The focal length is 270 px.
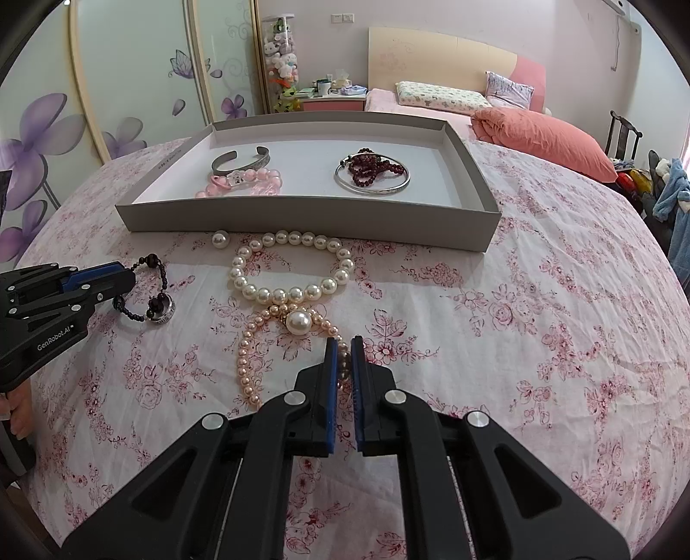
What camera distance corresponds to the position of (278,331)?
0.451 ft

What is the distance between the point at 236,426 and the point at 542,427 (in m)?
0.141

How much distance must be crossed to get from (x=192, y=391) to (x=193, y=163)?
11.66 inches

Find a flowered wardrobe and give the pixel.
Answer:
[130,86]

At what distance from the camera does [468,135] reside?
1121 mm

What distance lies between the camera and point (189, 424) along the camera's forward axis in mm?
102

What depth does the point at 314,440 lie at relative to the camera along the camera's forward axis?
0.197 feet

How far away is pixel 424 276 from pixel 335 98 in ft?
6.208

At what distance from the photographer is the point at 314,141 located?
295mm

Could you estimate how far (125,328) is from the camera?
5.35 inches

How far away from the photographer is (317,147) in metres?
0.283

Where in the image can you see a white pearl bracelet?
(275, 294)

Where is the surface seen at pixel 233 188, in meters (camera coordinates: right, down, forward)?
(-0.107, -0.088, 0.230)

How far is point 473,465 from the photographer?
1.87 inches

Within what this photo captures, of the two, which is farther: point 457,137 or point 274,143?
point 274,143

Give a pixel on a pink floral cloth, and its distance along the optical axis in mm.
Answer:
(540, 323), 132 mm

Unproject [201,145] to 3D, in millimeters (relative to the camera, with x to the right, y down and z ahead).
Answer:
(-198, -185, 295)

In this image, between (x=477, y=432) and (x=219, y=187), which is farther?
(x=219, y=187)

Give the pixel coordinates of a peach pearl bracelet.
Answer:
(244, 365)

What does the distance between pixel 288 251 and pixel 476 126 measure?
146.9cm

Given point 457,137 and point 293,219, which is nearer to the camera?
point 293,219

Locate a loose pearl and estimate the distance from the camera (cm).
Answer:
(221, 238), 17.4 cm

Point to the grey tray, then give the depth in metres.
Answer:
(302, 223), 0.172 metres
